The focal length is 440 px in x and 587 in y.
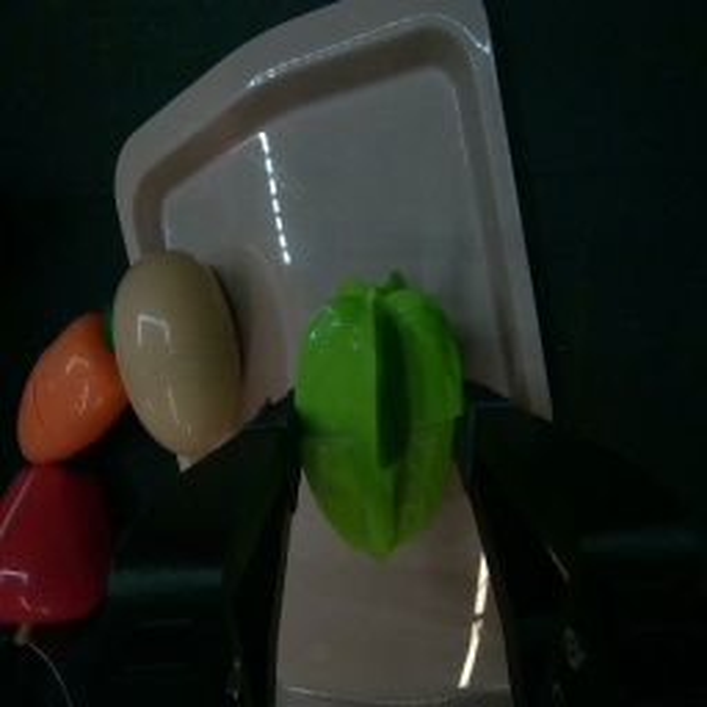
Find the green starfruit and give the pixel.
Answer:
(385, 415)

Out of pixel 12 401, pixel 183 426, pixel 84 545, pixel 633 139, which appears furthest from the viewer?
pixel 12 401

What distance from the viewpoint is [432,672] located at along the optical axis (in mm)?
173

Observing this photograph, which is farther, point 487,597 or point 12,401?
point 12,401

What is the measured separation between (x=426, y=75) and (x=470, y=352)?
0.070 m

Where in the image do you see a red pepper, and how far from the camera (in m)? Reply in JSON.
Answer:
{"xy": [42, 539], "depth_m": 0.180}

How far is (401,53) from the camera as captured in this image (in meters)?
0.138

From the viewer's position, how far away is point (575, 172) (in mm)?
134

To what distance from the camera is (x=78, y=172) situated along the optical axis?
187 millimetres

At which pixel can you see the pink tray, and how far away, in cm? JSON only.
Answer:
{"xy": [360, 167], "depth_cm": 15.0}

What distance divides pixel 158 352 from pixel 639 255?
0.154 meters

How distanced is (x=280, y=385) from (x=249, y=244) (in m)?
0.043

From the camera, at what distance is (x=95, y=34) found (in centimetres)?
17.3

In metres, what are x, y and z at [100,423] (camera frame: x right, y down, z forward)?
(-0.105, 0.022, 0.177)

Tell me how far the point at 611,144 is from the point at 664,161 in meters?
0.015

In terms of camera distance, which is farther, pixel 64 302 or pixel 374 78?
pixel 64 302

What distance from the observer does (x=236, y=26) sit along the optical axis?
0.506 ft

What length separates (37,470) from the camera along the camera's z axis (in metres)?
0.187

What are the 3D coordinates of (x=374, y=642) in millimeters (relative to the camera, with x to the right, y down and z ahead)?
(8, 90, 178)

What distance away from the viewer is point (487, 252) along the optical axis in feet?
0.470
